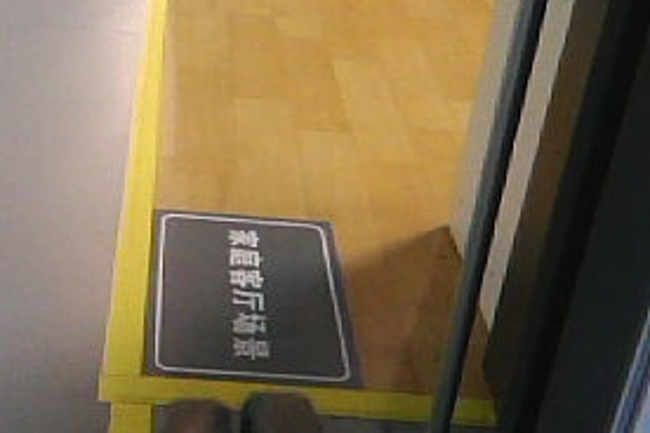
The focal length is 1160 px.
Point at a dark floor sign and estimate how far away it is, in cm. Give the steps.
Pixel: (246, 295)
Opposite edges: (152, 291), (345, 304)
Apparent size = √((345 − 152)² + (304 − 291)²) = 193 px
Actual size ≈ 29.9 cm
Depth = focal length × actual size ÷ apparent size = 1160 × 29.9 ÷ 193 = 179.7 cm
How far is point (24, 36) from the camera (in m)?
2.65
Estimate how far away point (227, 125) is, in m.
2.34
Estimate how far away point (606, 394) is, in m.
0.53
